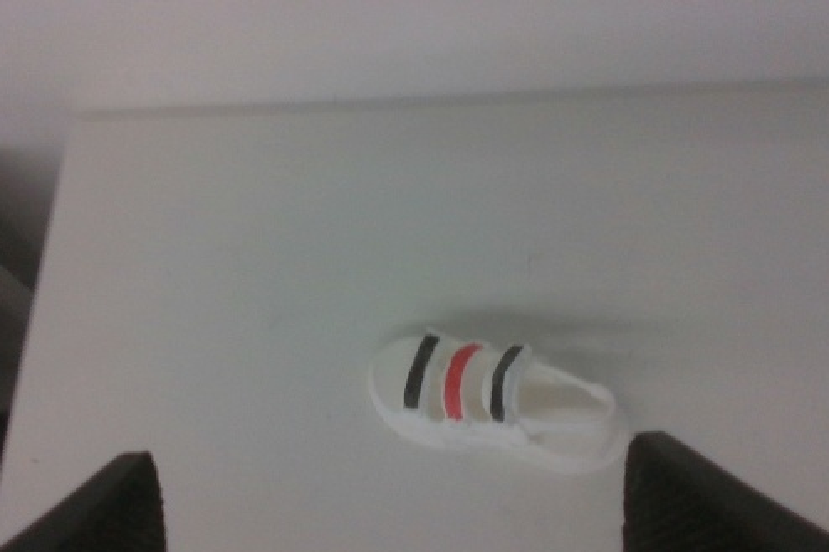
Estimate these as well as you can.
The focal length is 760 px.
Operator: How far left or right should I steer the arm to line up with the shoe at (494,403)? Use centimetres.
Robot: Around 5.2 centimetres right.
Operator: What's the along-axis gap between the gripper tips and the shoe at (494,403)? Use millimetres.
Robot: I'd say 214 millimetres.
